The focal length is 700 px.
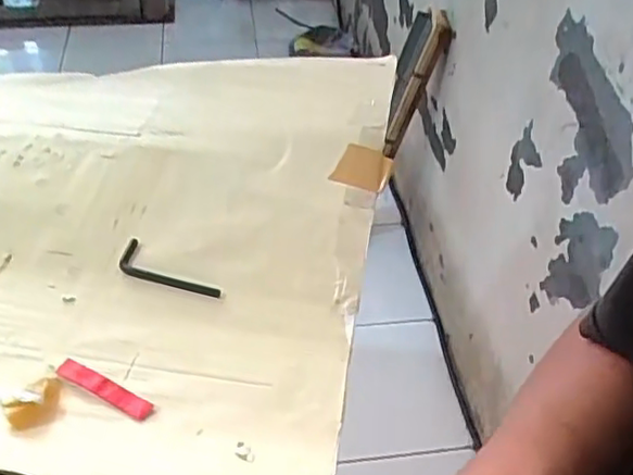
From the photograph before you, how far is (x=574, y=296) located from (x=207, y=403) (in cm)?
61.6

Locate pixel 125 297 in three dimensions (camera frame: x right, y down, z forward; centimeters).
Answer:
(-12.7, 4.0, 46.9)

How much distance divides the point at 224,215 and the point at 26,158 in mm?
174

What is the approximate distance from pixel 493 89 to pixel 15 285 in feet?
2.873

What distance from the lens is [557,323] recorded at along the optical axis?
93.7cm

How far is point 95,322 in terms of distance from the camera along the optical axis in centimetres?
45.3

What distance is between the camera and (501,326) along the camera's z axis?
113.8 cm

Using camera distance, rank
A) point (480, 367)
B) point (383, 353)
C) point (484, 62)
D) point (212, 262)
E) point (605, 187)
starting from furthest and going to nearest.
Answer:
point (383, 353)
point (480, 367)
point (484, 62)
point (605, 187)
point (212, 262)

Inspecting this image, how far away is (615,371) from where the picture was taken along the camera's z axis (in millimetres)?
345

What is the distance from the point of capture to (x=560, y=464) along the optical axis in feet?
0.906

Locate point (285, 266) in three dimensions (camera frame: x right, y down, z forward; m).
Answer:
(-0.022, 0.020, 0.481)

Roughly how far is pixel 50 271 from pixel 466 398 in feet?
3.474

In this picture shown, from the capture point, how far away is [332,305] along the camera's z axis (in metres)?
0.461

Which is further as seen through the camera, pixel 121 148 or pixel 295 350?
pixel 121 148

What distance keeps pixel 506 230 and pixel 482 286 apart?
15.8 cm

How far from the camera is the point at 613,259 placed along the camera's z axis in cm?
78.1

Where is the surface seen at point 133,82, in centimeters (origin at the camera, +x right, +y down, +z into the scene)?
(-17.3, -14.6, 66.1)

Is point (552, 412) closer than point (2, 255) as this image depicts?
Yes

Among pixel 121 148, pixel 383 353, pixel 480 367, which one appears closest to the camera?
pixel 121 148

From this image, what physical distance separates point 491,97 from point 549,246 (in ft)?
1.037

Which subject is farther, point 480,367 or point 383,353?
point 383,353

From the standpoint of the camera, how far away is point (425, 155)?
1.538 meters

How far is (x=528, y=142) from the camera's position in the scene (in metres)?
0.994
